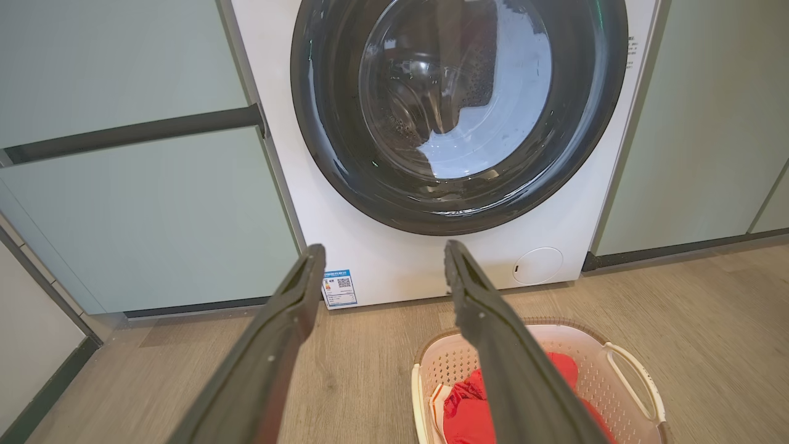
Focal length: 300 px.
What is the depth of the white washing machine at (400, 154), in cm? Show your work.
True size ≈ 60.5 cm
Opposite edges: (277, 154), (617, 154)
Apparent size = 617 − 277 = 340 px
Distance = focal length × true size ÷ apparent size = 300 × 60.5 ÷ 340 = 53.4 cm
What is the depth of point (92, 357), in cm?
70.7
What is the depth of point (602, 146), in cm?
53.3
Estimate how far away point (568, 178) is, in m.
0.510
